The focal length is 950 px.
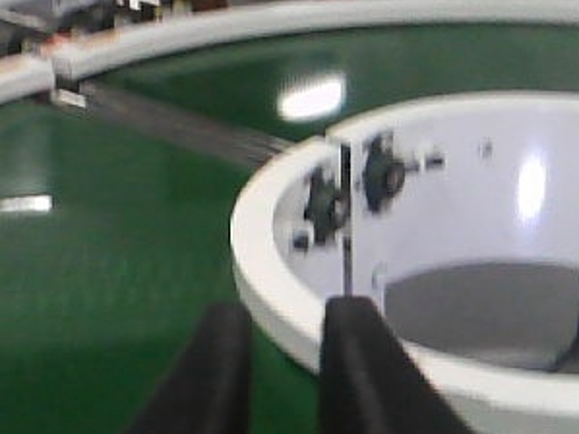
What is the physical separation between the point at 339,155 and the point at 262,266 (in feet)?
0.89

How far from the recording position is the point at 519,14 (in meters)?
1.66

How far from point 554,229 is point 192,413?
1184mm

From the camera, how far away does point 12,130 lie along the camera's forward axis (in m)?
1.25

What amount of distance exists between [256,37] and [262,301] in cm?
89.2

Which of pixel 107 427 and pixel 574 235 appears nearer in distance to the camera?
pixel 107 427

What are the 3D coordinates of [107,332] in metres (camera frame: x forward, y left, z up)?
(0.820, 0.154, -0.096)

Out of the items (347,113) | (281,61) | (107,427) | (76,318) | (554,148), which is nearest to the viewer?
(107,427)

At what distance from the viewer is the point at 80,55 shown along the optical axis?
142.6 centimetres

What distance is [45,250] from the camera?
948mm

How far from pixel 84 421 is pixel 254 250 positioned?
0.22 metres

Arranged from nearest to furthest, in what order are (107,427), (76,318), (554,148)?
(107,427) → (76,318) → (554,148)

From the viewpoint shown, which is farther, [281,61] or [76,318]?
[281,61]

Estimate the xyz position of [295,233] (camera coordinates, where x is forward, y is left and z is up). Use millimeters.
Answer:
(992, -5, -17)

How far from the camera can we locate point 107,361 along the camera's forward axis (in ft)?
2.57

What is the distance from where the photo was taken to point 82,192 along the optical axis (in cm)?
106.4

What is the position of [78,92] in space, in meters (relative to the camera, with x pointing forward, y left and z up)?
(1.378, 0.308, 0.181)

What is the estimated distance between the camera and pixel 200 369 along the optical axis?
99mm

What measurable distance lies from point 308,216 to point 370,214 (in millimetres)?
144

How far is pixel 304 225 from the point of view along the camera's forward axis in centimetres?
101.5

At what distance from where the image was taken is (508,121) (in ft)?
3.88

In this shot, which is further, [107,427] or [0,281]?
[0,281]

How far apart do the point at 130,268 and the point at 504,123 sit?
0.53m
